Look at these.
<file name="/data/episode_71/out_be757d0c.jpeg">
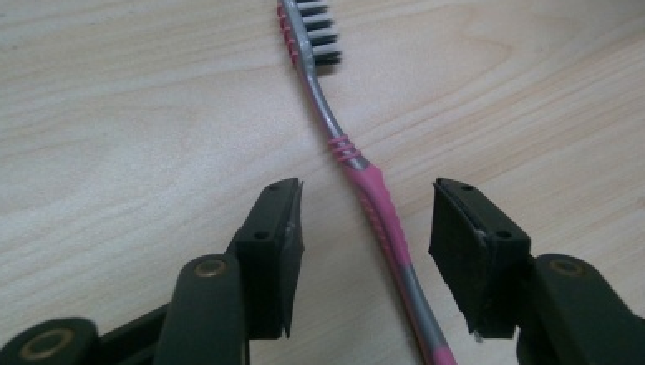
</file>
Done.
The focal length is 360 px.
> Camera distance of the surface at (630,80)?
About 0.17 m
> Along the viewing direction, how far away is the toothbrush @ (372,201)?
About 0.13 m
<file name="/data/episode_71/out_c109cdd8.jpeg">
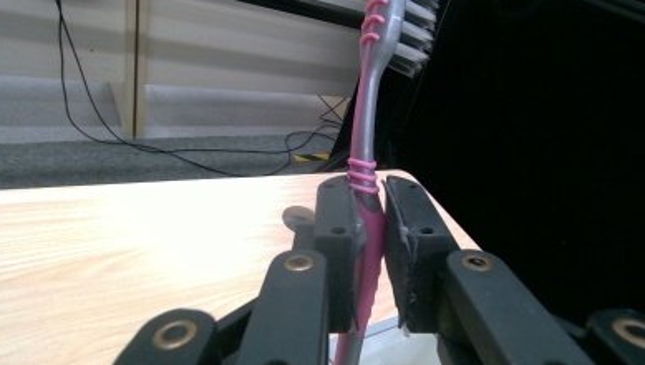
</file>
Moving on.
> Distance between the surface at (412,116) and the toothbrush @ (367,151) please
About 1.43 m
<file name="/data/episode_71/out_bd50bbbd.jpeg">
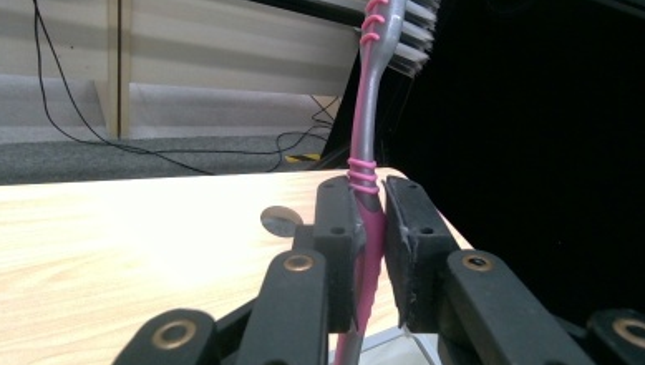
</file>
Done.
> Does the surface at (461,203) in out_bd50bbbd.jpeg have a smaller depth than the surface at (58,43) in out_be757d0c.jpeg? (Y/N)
N
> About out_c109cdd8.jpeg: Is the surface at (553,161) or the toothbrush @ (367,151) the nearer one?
The toothbrush @ (367,151)
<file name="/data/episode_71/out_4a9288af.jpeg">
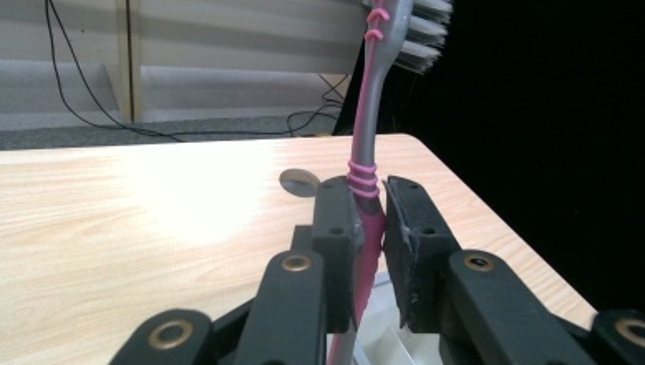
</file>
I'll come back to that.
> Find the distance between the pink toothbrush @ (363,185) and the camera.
About 0.09 m
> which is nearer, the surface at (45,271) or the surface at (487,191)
The surface at (45,271)
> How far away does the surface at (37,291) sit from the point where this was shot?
About 0.24 m
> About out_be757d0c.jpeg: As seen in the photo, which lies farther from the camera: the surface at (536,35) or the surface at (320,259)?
The surface at (536,35)
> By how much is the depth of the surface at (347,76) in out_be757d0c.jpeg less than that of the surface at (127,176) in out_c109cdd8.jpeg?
1.19 m
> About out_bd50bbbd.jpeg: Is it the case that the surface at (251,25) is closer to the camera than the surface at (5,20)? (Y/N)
N
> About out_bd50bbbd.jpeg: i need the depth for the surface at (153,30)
About 1.25 m
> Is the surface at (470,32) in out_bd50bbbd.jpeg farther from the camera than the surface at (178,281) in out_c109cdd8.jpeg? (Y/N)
Y
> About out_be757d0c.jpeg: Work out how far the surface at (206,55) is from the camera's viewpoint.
About 0.13 m
